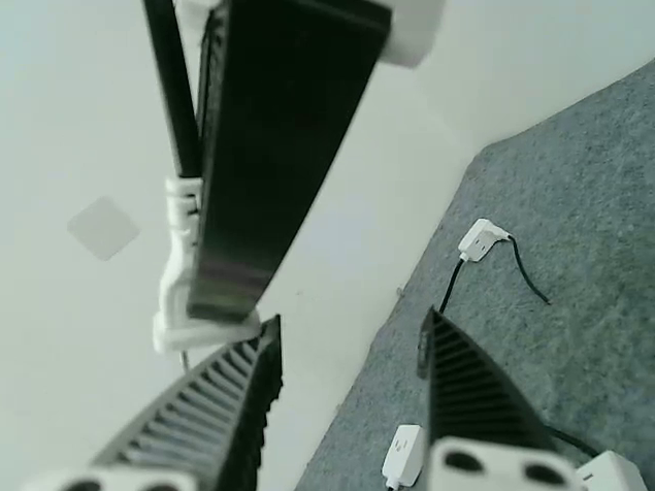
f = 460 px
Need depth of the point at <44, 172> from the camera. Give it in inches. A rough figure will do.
About 20 inches.
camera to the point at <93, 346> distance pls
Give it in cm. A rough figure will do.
About 49 centimeters.
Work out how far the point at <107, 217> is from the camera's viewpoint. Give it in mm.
About 520 millimeters.
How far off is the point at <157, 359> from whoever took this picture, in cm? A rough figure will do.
About 51 centimeters.
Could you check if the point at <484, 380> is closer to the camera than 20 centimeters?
Yes.
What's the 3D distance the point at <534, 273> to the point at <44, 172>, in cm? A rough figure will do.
About 53 centimeters.
